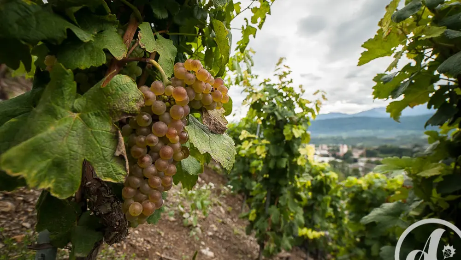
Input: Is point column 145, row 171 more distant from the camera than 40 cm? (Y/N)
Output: N
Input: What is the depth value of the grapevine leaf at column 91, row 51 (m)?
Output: roughly 0.290 m
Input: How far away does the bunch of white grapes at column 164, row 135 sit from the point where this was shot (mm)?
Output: roughly 300 mm
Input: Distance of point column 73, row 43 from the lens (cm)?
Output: roughly 29.4 cm
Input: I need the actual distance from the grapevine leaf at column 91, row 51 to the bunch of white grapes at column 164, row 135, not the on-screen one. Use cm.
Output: roughly 10.6 cm
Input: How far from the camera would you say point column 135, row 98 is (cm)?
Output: roughly 26.8 cm
